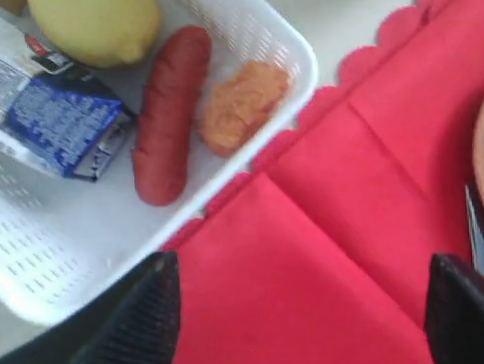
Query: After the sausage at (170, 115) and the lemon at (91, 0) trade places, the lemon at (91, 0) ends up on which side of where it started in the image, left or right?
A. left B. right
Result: B.
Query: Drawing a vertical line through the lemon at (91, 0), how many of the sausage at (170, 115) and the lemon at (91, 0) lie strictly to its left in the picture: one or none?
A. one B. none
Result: B.
